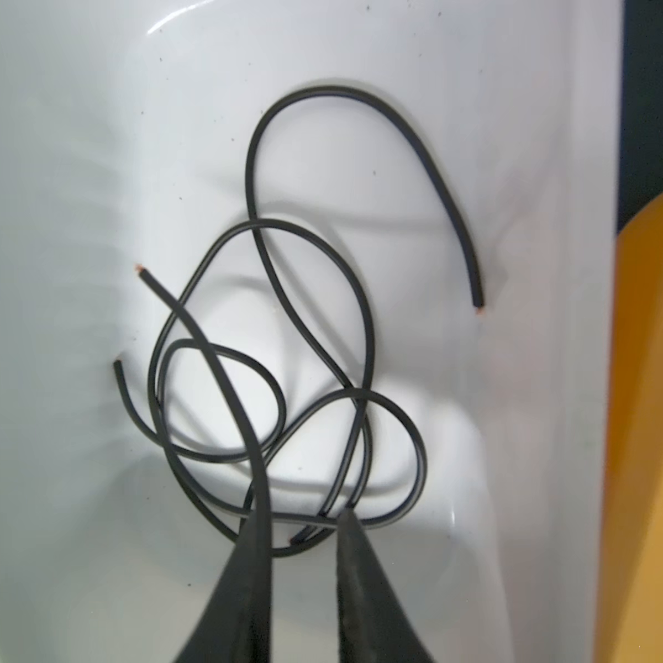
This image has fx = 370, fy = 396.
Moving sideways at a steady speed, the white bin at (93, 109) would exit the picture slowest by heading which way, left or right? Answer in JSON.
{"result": "right"}
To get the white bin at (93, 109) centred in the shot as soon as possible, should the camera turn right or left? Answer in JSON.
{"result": "left"}
